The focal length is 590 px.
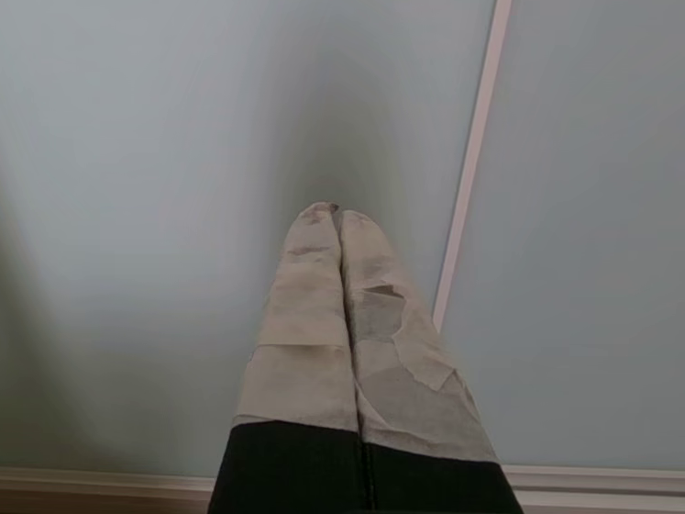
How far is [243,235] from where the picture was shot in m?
0.564

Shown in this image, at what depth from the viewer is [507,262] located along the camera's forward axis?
592 mm

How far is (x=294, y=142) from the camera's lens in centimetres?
51.2

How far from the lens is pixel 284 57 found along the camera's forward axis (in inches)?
18.53

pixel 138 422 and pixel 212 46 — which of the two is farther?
pixel 138 422

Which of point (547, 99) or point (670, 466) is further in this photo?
point (670, 466)

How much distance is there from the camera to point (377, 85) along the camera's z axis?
0.488m

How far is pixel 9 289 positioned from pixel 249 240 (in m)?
0.267

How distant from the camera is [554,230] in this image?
22.57 inches

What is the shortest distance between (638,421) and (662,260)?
0.786 ft

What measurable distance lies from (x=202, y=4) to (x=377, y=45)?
5.49 inches

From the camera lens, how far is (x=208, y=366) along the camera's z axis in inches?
25.99

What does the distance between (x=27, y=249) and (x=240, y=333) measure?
236mm

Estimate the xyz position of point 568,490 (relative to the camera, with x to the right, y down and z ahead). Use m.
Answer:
(0.296, 0.310, 0.811)

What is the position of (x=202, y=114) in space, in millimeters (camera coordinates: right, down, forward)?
(-121, -121, 494)

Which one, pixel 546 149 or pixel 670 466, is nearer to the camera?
pixel 546 149

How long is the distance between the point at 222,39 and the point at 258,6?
3.8 cm

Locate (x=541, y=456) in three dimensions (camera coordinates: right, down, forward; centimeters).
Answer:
(24.6, 25.1, 76.8)

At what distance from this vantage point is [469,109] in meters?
0.502

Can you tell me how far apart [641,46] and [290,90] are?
274 mm

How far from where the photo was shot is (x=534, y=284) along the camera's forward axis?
610 mm
